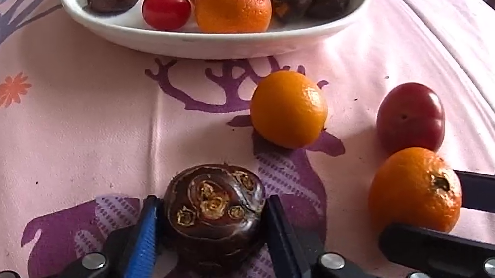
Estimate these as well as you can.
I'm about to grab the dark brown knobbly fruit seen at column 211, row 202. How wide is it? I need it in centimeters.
Best guess: 3.4 cm.
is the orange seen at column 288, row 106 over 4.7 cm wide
No.
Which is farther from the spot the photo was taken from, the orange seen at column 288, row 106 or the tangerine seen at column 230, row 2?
The tangerine is more distant.
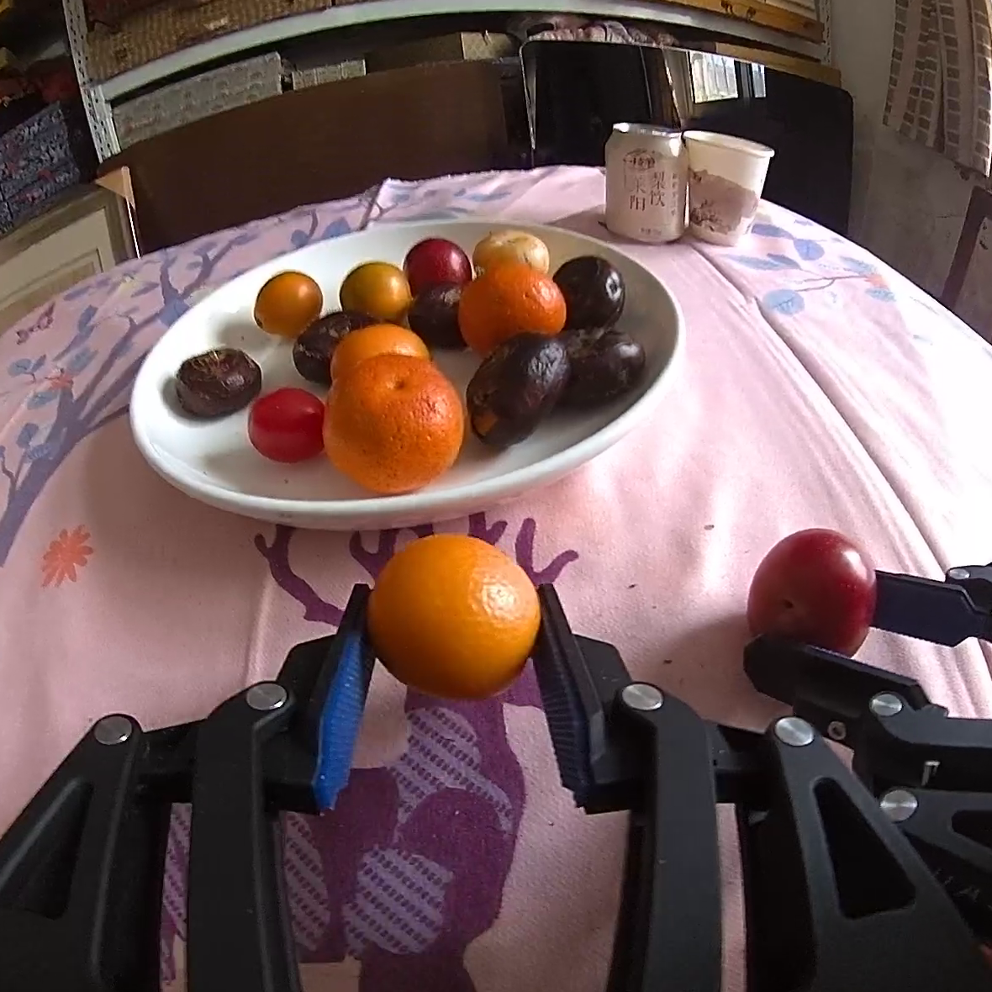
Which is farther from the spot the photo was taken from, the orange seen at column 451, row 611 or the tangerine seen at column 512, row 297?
The tangerine is more distant.
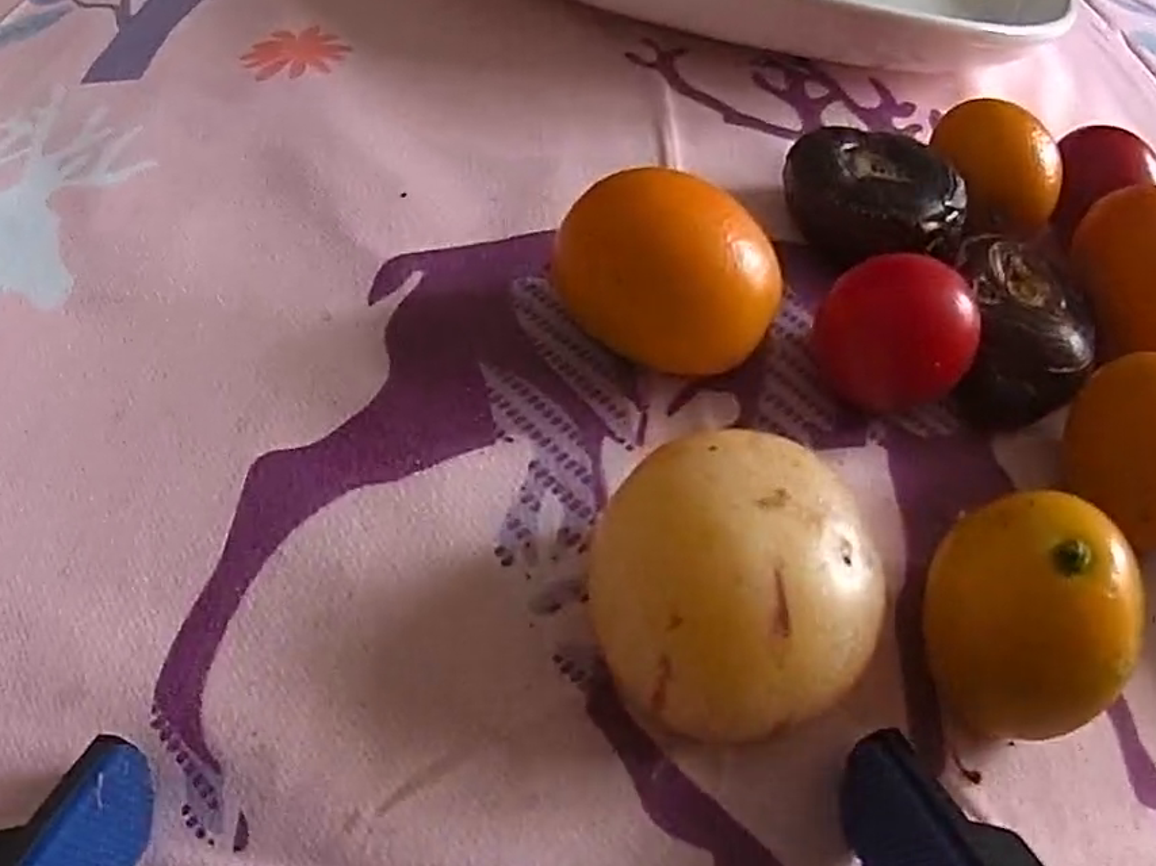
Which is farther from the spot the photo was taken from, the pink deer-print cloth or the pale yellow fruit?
The pink deer-print cloth is more distant.
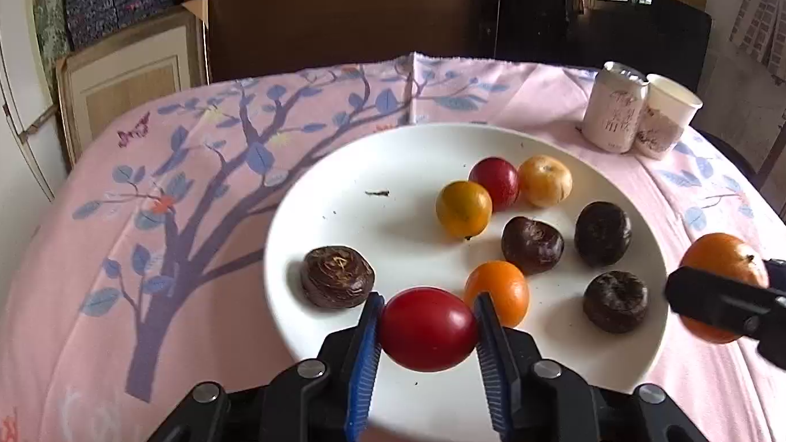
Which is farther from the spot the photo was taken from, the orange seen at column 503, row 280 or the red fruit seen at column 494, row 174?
The red fruit is more distant.
